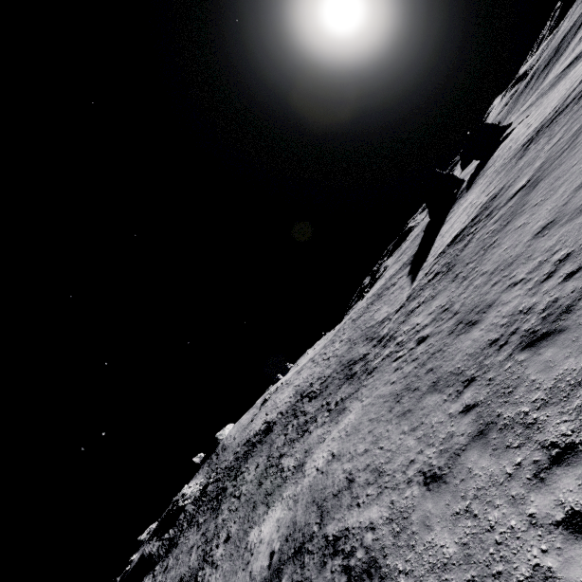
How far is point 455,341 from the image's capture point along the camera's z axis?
1132cm

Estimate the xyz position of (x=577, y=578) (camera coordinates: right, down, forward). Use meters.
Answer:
(3.23, 3.24, 3.41)

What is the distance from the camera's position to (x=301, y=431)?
27.1m

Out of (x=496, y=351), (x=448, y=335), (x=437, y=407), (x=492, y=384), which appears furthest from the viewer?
(x=448, y=335)

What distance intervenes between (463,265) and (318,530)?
14.6 meters

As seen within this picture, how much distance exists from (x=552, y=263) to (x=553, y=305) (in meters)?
2.14

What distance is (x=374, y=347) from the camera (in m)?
25.4

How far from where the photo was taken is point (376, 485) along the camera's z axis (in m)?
9.50

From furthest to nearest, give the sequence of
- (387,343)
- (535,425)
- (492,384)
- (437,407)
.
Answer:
(387,343), (437,407), (492,384), (535,425)

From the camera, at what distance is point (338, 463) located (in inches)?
550

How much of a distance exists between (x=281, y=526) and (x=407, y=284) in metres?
23.6

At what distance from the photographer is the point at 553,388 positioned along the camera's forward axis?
5552mm

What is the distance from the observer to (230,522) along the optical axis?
26067 millimetres

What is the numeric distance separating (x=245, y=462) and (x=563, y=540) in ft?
134

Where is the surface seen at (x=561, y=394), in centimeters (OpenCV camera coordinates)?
(473, 181, 527)

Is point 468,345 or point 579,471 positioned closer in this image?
point 579,471

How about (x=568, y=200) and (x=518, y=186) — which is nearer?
(x=568, y=200)

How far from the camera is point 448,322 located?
13354 mm

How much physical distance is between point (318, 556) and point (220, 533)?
22.2m

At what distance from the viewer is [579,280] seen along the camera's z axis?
6.88 metres

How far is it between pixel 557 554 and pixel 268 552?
14996 millimetres

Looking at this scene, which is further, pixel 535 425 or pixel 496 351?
pixel 496 351

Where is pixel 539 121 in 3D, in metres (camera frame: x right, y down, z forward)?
(19.76, -13.39, 23.93)
